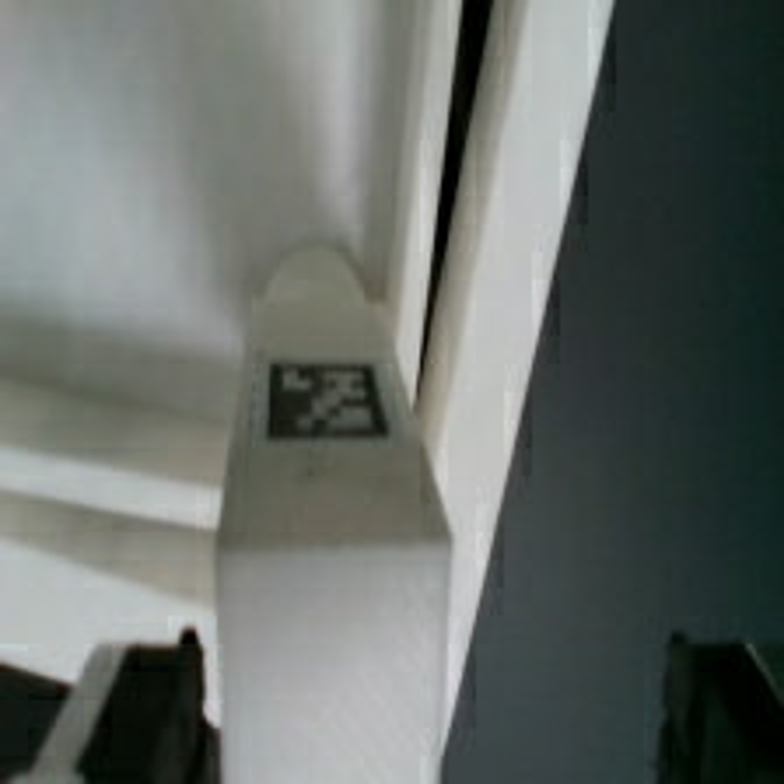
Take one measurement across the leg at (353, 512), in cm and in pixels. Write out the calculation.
Actual size ≈ 3.1 cm
Edges: (222, 512), (442, 512)
Size in pixels = 442 - 222 = 220 px
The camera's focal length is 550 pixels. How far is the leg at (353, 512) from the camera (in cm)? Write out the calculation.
Distance = focal length × actual size / size in pixels = 550 × 3.1 / 220 = 7.8 cm
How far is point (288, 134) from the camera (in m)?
0.153
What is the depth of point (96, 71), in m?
0.143
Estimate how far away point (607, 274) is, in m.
0.179
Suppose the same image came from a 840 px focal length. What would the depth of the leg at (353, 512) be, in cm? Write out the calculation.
Distance = focal length × actual size / size in pixels = 840 × 3.1 / 220 = 11.8 cm
